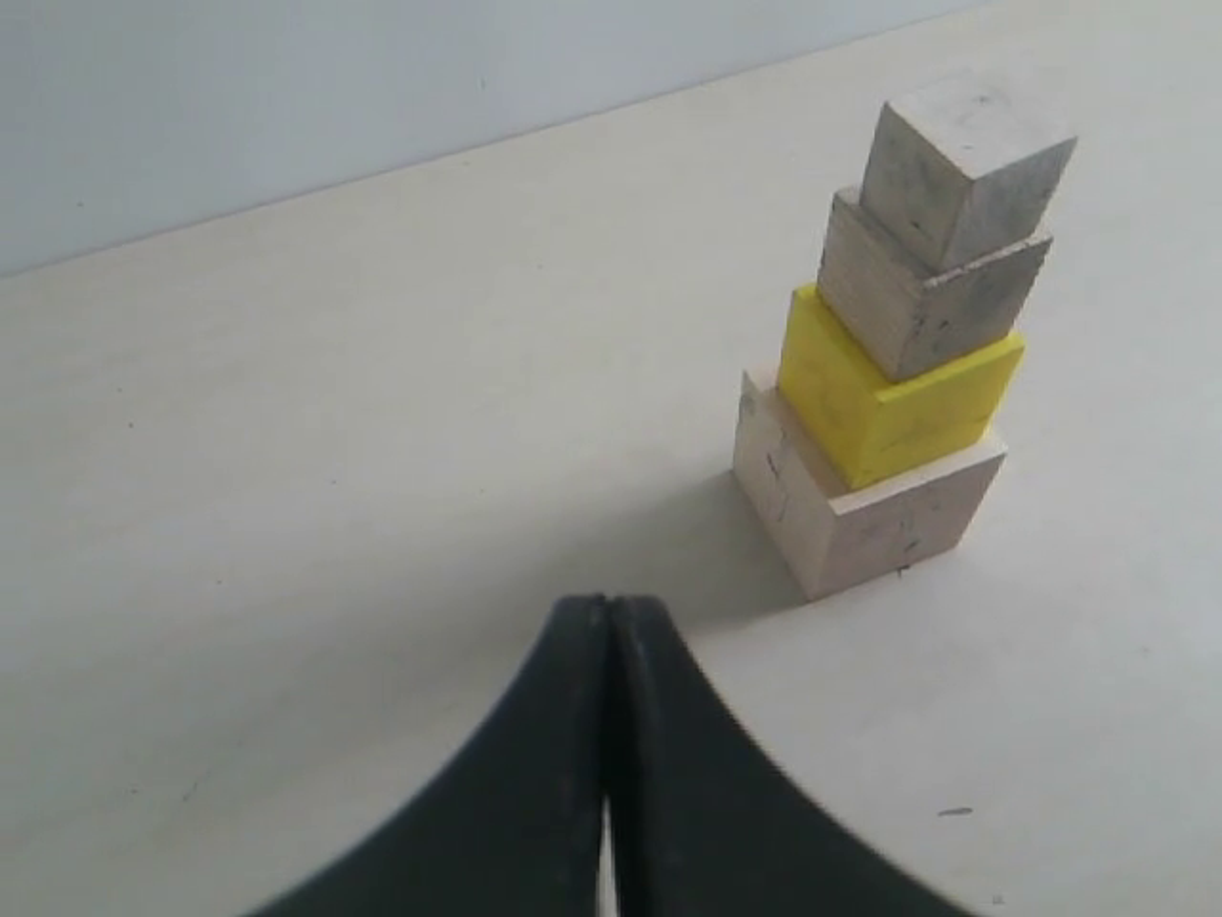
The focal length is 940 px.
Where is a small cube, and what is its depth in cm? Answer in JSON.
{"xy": [965, 167], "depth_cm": 25.7}
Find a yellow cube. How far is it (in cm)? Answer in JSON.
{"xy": [881, 428], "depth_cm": 33.8}
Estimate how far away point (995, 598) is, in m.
0.425
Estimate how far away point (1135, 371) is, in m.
0.500
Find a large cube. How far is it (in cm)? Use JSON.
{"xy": [913, 316], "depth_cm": 29.9}
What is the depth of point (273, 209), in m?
0.609
